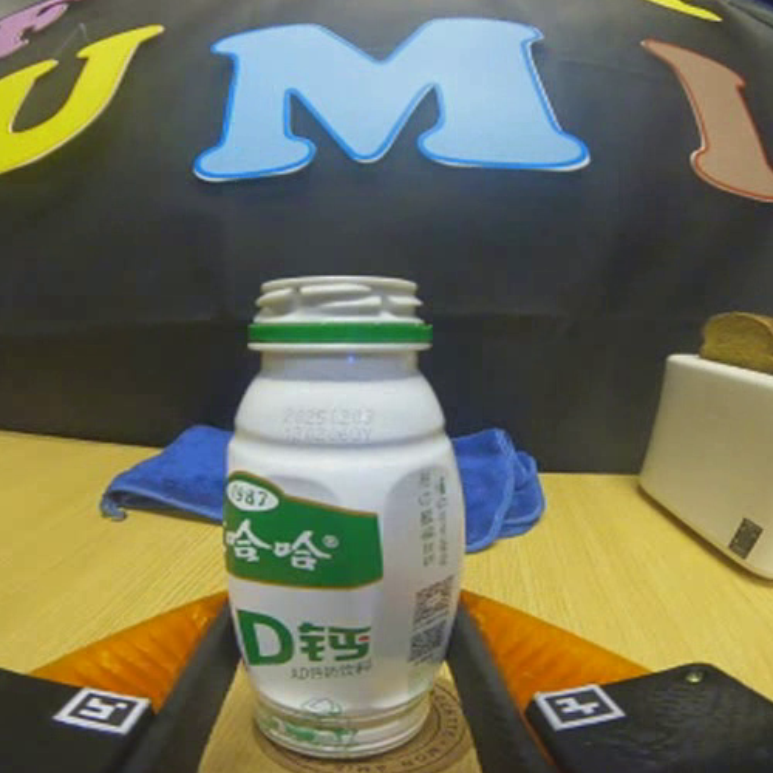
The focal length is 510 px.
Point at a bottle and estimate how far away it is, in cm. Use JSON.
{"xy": [342, 515], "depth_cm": 10.1}
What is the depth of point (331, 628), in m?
0.110
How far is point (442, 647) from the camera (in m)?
0.129
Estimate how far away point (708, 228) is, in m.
0.349
